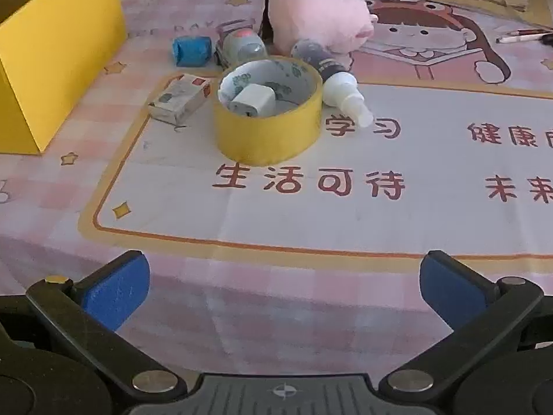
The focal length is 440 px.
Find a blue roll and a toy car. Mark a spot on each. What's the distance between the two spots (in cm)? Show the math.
Blue roll: at (191, 50), depth ≈ 41.9 cm
Toy car: at (241, 45), depth ≈ 38.8 cm
Difference across the image ≈ 5.4 cm
Depth difference = 41.9 − 38.8 = 3.1 cm
Straight-line distance = √(difference across the image² + depth difference²) = √(5.4² + 3.1²) = 6.2 cm
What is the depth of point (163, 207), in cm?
29.3
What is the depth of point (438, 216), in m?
0.278
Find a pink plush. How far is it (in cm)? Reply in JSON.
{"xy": [319, 12], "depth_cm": 38.7}
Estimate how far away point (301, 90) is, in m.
0.354
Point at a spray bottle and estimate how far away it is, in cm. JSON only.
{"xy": [337, 79], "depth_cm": 35.0}
